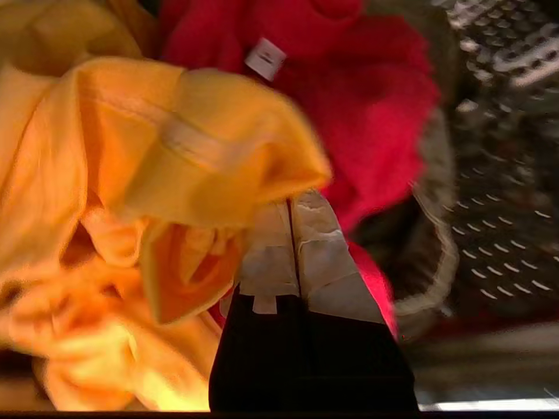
Query: What depth would a depth sensor at the camera report for pixel [108, 87]?
A) 5.5 cm
B) 8.2 cm
C) 12.2 cm
Result: C) 12.2 cm
Query: In the actual world, pixel [108, 87] is how far from pixel [96, 213]?
A) 1.2 cm
B) 1.9 cm
C) 4.4 cm
D) 2.9 cm
Result: C) 4.4 cm
Query: distance camera pixel [134, 84]
A) 12.4 cm
B) 22.1 cm
Result: A) 12.4 cm
Query: Range to pixel [3, 254]?
A) 13.0 cm
B) 6.1 cm
C) 2.9 cm
D) 1.4 cm
Result: A) 13.0 cm
Query: Of pixel [84, 331] and pixel [349, 109], is the latter farther from the camera?
A) No
B) Yes
Result: B) Yes
Query: Find the distance between pixel [127, 124] and the camera.
A) 4.3 cm
B) 21.7 cm
C) 7.4 cm
D) 12.6 cm
Result: D) 12.6 cm
